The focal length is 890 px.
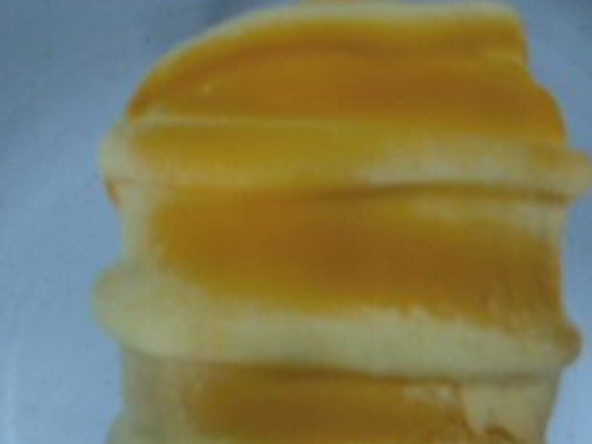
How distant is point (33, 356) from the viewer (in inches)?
6.78

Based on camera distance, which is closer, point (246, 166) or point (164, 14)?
point (246, 166)

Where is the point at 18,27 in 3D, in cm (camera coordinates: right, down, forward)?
(-4.6, -3.2, 14.7)

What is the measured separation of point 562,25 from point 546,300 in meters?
0.069

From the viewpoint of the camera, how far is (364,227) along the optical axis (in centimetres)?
10.4

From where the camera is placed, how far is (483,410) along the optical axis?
10.6 centimetres

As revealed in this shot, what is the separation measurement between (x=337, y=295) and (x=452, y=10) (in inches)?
1.51

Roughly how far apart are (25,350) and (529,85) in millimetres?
109

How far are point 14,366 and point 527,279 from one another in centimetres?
10.6

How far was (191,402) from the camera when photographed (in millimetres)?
104

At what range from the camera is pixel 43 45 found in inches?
5.98

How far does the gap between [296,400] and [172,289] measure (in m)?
0.020

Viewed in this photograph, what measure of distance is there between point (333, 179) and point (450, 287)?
0.73 inches

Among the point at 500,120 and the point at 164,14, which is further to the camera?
the point at 164,14

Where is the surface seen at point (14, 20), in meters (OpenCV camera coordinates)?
(-0.046, -0.033, 0.146)

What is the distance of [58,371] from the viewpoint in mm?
174

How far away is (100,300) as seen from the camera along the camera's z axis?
0.114 metres

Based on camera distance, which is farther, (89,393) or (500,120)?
(89,393)

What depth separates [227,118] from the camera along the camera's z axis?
0.349ft

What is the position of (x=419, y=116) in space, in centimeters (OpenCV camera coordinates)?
(1.4, -1.2, 10.6)

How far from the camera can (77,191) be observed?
0.168 metres
